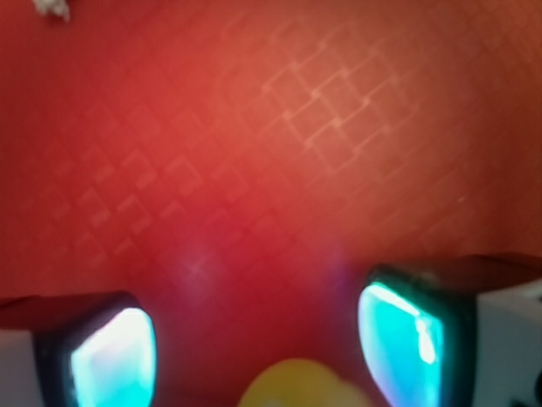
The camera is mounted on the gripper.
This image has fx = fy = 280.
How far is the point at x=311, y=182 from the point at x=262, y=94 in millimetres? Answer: About 23 mm
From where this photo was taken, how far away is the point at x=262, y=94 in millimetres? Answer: About 66 mm
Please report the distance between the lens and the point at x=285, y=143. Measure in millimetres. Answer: About 66 mm
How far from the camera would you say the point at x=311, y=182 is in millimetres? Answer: About 67 mm
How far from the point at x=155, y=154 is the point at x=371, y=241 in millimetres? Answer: About 56 mm
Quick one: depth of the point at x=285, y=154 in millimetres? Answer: About 67 mm
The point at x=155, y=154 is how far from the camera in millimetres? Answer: About 67 mm
